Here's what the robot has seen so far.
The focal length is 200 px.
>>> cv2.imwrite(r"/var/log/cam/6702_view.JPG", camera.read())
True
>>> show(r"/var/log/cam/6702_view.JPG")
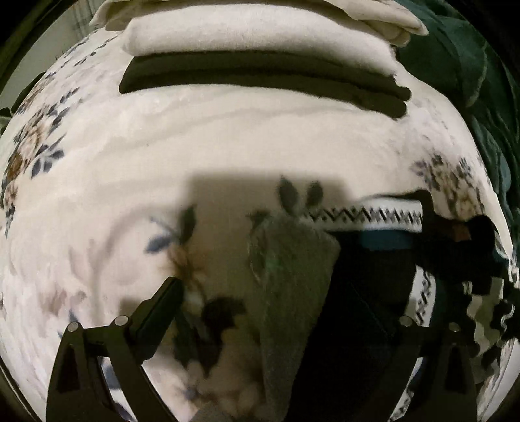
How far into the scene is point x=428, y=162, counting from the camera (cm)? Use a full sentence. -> The distance between the camera and point x=428, y=162 comes out to 14.6 centimeters.
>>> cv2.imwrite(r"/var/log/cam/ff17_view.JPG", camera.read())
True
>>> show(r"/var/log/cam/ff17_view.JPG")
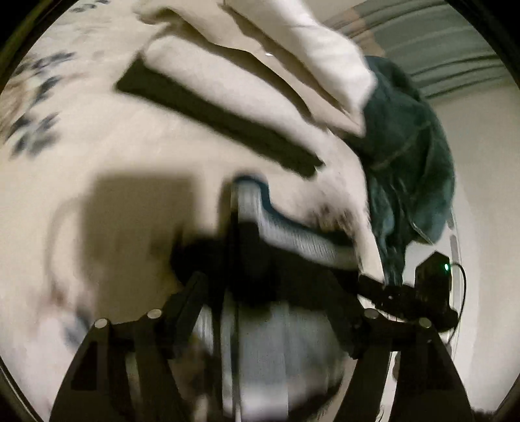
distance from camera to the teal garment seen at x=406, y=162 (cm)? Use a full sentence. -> The teal garment seen at x=406, y=162 is at a depth of 50.0 centimeters.
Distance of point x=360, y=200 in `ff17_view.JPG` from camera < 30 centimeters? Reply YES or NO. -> NO.
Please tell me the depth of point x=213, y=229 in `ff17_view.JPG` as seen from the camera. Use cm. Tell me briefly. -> The camera is separated from point x=213, y=229 in `ff17_view.JPG` by 18.6 centimeters.
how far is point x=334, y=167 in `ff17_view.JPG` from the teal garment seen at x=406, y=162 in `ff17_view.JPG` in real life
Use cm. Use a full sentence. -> Going straight from the teal garment seen at x=406, y=162 in `ff17_view.JPG` to point x=334, y=167 in `ff17_view.JPG` covers 32.3 centimeters.
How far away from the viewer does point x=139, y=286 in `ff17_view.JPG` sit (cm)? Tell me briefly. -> Point x=139, y=286 in `ff17_view.JPG` lies at roughly 12.6 centimeters from the camera.
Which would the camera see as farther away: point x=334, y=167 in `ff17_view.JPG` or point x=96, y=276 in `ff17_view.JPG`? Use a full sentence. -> Comparing point x=334, y=167 in `ff17_view.JPG` with point x=96, y=276 in `ff17_view.JPG`, the object at greater depth is point x=334, y=167 in `ff17_view.JPG`.
